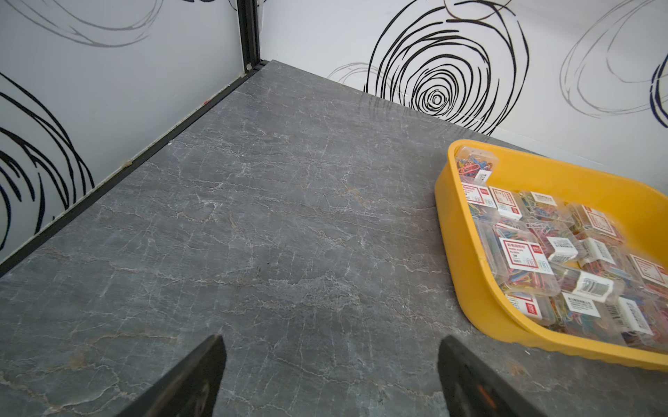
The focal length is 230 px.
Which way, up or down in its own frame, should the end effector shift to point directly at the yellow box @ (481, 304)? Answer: For pointing at the yellow box @ (481, 304), the required vertical shift in the gripper's own frame is down.
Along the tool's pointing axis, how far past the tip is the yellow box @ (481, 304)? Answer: The approach-axis offset between the TCP and the yellow box is 3.7 inches.
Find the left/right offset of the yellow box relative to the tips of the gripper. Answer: The arm's lateral step to align the jaws with the yellow box is 5.5 inches right.
